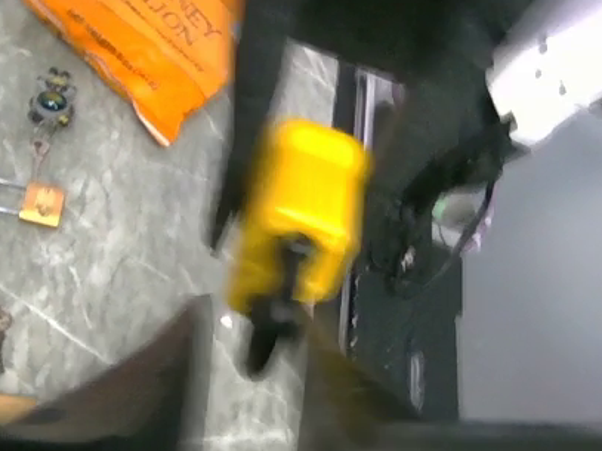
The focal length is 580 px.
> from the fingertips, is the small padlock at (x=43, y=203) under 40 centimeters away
Yep.
